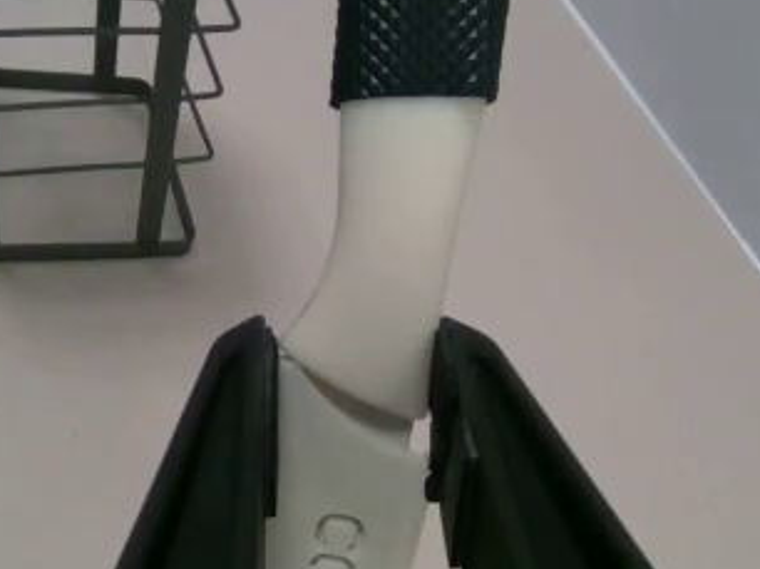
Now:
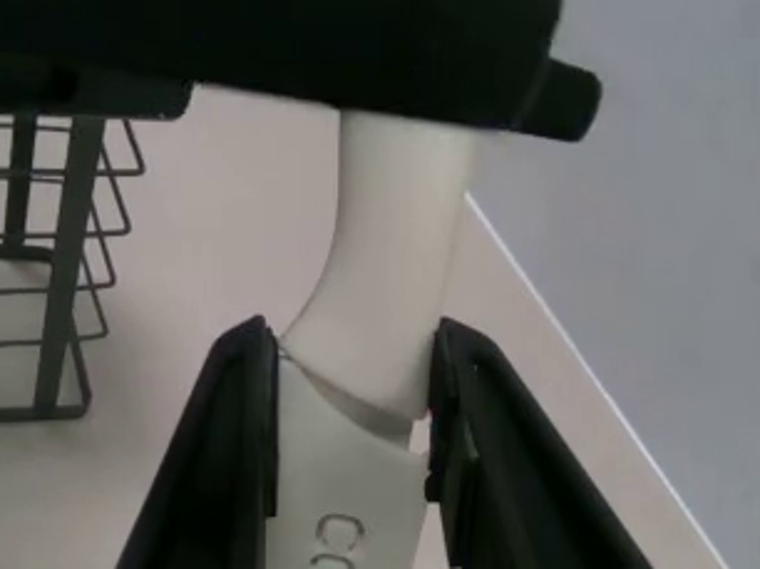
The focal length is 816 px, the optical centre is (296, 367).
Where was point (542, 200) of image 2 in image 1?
[673, 28]
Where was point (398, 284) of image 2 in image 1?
moved
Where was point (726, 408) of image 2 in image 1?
out of view
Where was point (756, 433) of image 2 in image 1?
out of view
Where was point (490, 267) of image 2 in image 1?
[616, 102]
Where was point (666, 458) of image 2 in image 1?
out of view
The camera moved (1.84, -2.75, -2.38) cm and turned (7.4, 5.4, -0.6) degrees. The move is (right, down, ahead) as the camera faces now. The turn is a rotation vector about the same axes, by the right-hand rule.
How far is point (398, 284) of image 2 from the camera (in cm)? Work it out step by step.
Match in image 1: it moved, so can't triangulate
Depth ~ 10.7 cm
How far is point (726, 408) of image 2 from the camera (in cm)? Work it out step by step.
Match in image 1: out of view, so can't triangulate
Depth ~ 54.2 cm
